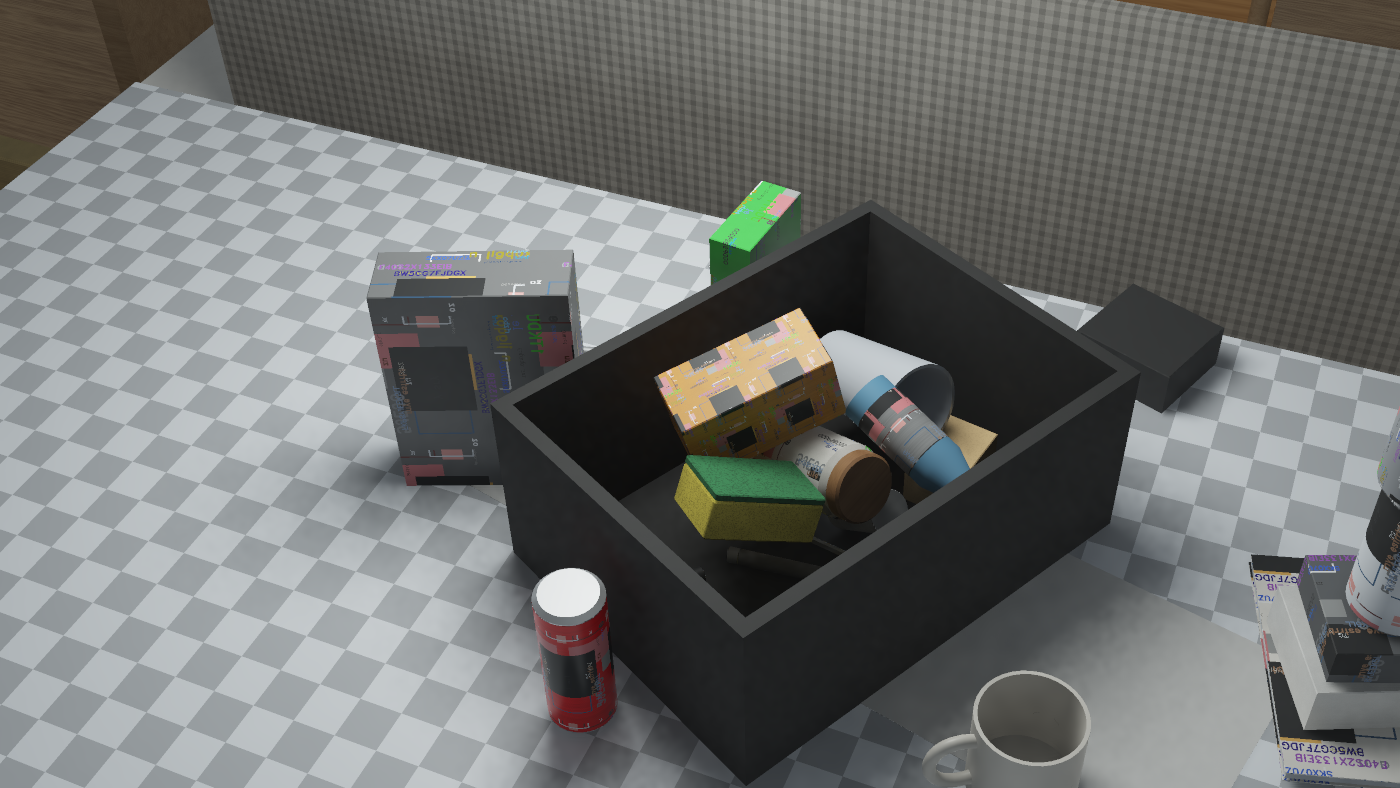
Q: what depth is point (681, 574) at
A: 1.12 m
Q: what depth is the sponge seen at (749, 499) at
A: 1.21 m
Q: what depth is point (502, 654) at
A: 1.29 m
